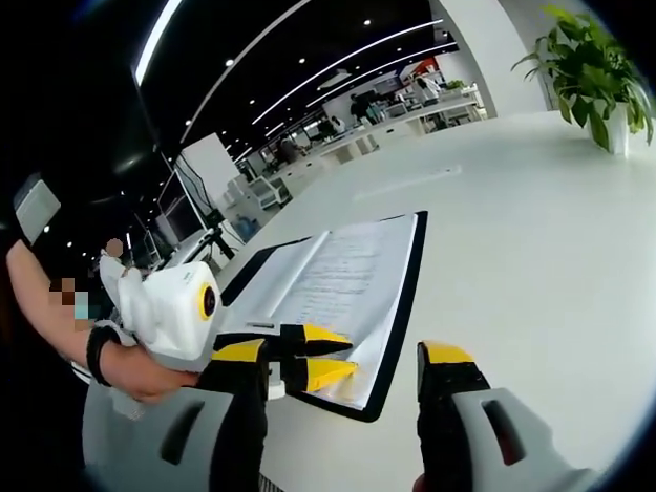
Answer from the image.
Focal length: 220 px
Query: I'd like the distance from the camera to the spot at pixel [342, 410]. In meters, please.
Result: Estimated at 0.151 meters.
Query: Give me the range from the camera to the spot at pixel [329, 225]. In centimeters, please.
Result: Close to 51.0 centimeters.
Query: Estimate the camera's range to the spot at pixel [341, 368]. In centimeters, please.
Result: About 16.7 centimeters from the camera.
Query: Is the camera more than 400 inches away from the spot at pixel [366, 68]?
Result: no
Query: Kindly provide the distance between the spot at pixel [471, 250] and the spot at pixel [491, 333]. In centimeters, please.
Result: Best guess: 11.4 centimeters.
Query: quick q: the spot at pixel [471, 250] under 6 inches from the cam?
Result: no
